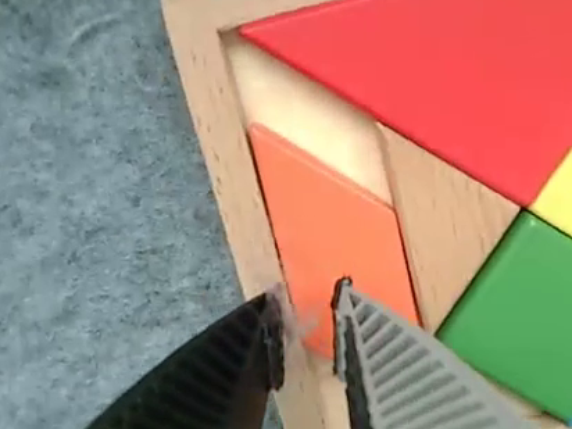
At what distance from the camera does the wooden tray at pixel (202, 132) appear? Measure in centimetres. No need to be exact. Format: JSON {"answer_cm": 13}
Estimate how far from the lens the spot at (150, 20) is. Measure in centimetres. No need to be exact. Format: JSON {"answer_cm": 13}
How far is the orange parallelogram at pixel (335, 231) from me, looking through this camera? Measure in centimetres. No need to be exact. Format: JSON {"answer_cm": 13}
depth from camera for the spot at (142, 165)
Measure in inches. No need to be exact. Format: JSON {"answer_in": 5}
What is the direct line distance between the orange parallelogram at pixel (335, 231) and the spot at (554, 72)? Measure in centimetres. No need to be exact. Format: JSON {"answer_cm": 5}
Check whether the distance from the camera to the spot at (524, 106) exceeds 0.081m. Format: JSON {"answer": true}
